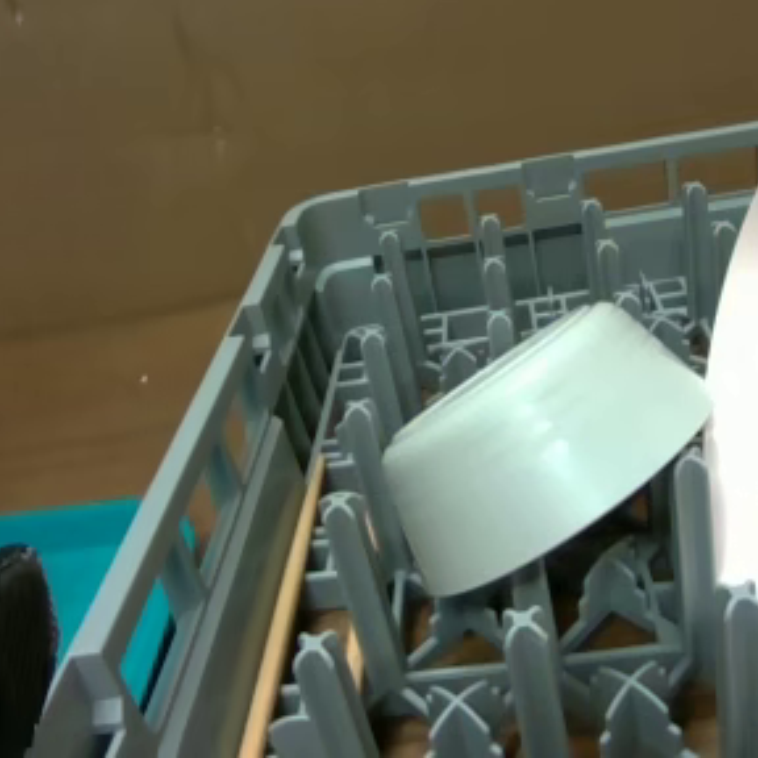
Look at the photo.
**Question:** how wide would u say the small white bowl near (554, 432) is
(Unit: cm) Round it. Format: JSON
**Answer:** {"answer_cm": 5}

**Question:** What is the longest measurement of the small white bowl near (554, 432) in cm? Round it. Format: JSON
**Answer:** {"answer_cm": 10}

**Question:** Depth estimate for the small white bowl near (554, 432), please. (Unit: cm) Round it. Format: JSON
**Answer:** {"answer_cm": 24}

